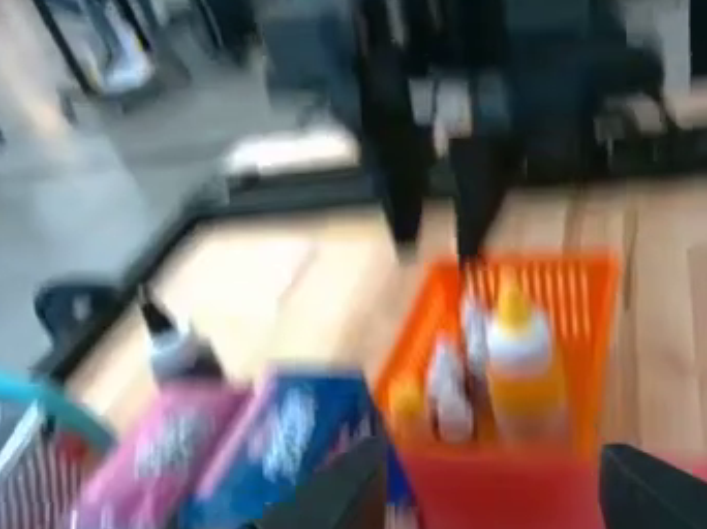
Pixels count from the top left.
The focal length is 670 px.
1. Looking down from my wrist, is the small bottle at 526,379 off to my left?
No.
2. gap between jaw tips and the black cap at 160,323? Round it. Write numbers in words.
Eleven inches.
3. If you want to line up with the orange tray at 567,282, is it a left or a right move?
Right.
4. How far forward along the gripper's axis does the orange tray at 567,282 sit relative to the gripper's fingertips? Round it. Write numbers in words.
Eleven inches.
